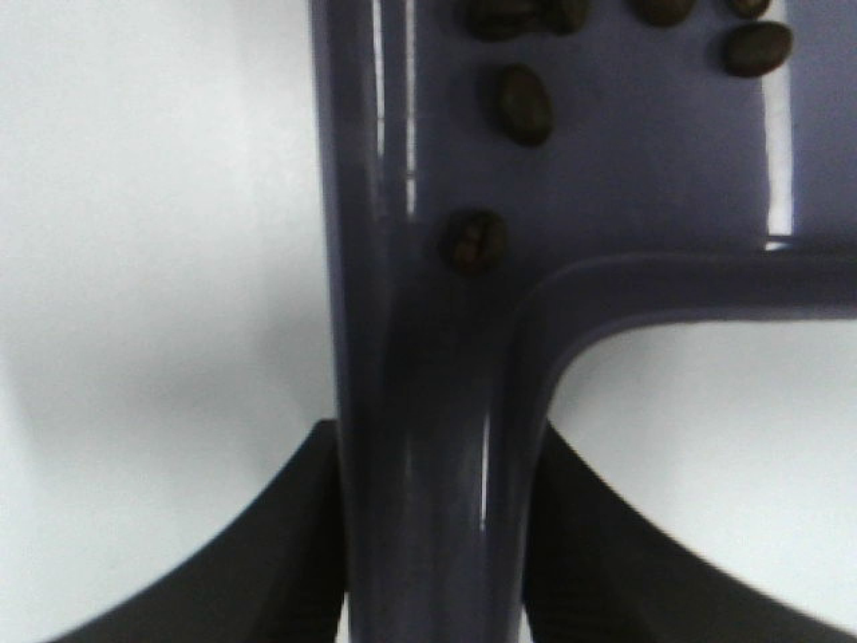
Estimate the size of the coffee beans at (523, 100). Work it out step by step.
Real size ≈ 1.1 cm
Edges: (523, 66), (523, 144)
Size in the image = 144 - 66 = 78 px
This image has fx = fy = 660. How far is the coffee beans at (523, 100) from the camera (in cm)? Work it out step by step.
Depth = focal length × real size / size in the image = 660 × 1.1 / 78 = 9.3 cm
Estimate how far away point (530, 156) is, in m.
0.106
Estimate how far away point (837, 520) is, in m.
0.154
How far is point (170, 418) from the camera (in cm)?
14.0
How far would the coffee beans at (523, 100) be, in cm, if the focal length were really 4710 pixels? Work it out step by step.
Depth = focal length × real size / size in the image = 4710 × 1.1 / 78 = 66.4 cm
